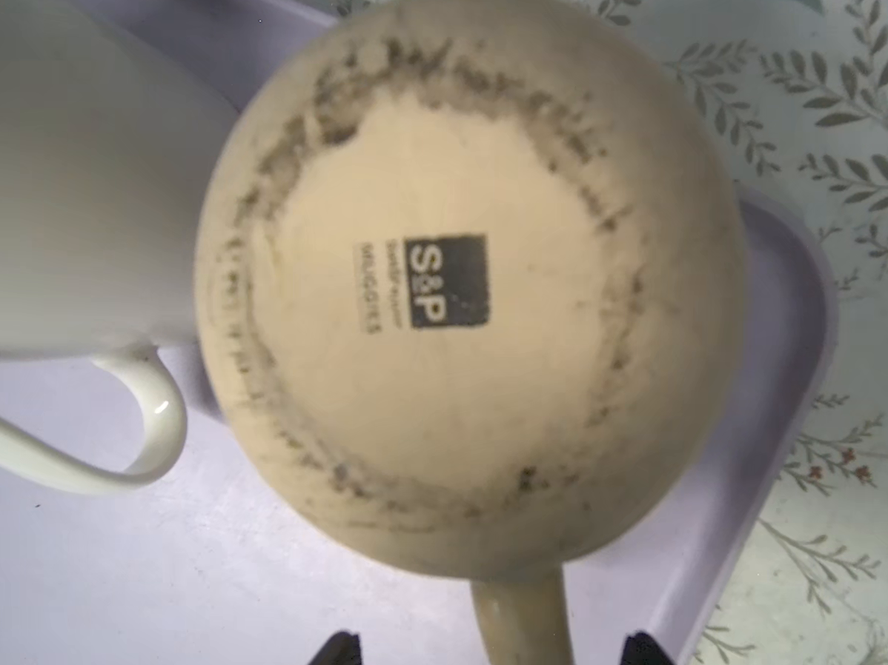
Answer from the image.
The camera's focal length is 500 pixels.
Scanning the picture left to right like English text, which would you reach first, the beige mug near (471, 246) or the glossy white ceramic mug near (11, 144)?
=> the glossy white ceramic mug
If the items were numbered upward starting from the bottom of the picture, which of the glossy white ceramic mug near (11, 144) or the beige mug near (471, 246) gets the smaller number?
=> the beige mug
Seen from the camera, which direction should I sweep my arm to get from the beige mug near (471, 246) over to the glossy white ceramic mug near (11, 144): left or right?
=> left
